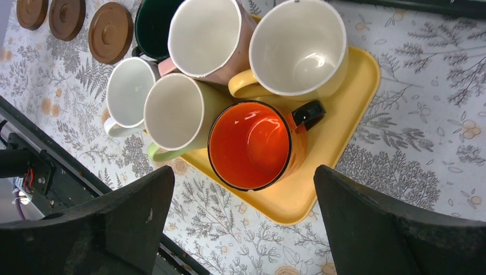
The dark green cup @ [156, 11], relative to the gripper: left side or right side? left
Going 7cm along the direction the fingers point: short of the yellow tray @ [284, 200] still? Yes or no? no
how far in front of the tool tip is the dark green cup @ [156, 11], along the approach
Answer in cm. approx. 23.8cm
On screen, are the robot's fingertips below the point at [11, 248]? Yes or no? no
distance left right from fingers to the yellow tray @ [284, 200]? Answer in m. 0.049m right
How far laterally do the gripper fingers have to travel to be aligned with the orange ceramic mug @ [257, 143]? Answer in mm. 16mm right
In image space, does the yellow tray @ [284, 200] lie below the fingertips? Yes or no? yes
